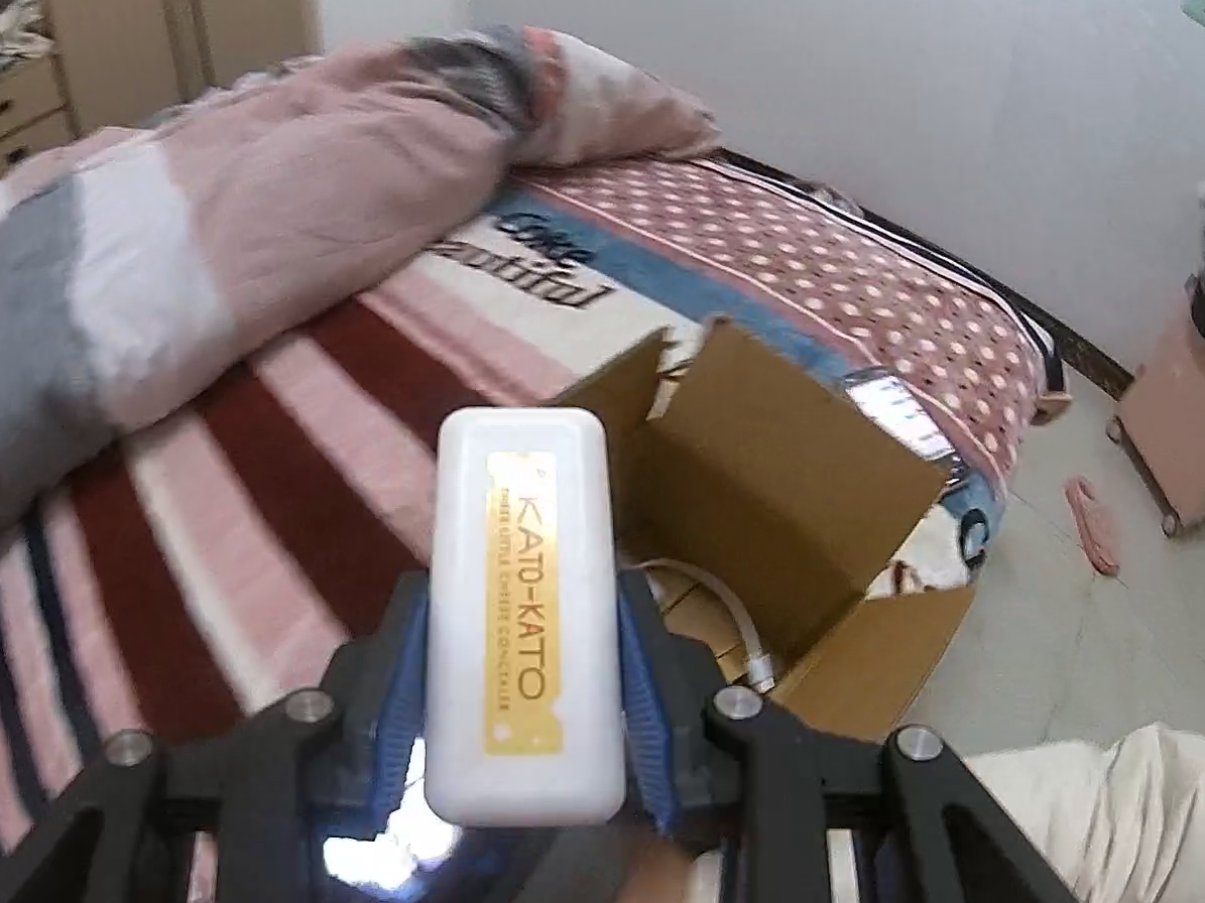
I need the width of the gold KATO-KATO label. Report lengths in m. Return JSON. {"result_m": 0.013}
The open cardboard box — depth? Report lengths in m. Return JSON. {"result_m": 0.304}
